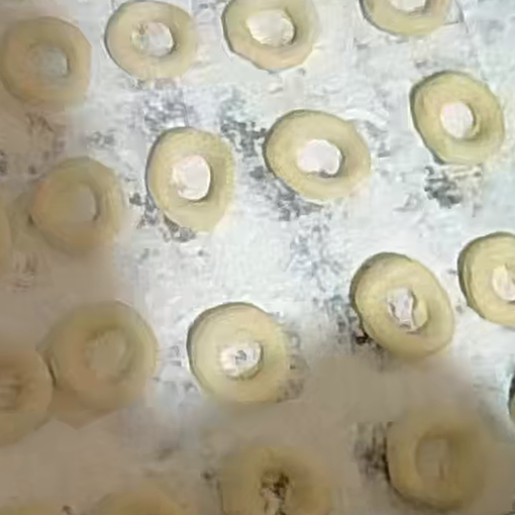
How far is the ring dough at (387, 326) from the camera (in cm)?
56.7
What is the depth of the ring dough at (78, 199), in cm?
57.7
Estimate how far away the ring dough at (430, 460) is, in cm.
54.2
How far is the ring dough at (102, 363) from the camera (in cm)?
54.1
